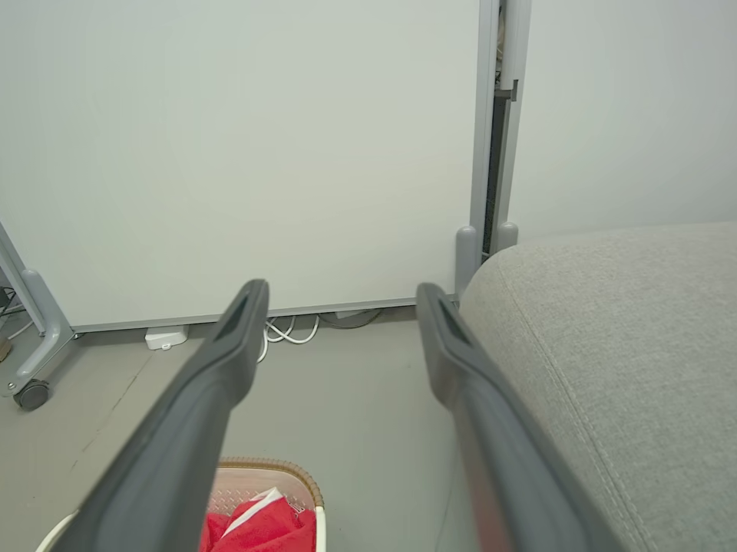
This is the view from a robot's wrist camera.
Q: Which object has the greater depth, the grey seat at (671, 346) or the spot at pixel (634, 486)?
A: the grey seat at (671, 346)
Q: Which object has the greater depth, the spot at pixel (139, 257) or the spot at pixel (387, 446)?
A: the spot at pixel (139, 257)
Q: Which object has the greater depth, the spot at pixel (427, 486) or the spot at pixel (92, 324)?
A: the spot at pixel (92, 324)
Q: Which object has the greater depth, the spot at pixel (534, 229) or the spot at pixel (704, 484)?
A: the spot at pixel (534, 229)
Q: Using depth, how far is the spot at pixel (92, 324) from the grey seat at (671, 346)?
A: 104.9 centimeters
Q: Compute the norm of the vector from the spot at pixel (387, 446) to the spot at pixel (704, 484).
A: 47.7 centimeters
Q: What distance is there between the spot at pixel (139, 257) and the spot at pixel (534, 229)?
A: 81.6 centimeters
